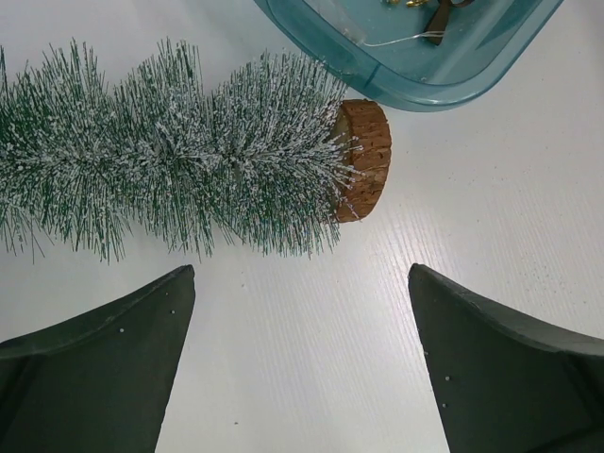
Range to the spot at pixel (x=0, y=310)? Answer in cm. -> 28.1 cm
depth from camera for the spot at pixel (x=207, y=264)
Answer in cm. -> 30.8 cm
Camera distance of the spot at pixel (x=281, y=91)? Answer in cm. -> 22.7 cm
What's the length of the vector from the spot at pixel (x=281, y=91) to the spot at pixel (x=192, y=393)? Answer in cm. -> 24.4 cm
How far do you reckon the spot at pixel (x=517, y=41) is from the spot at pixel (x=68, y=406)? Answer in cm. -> 34.4 cm
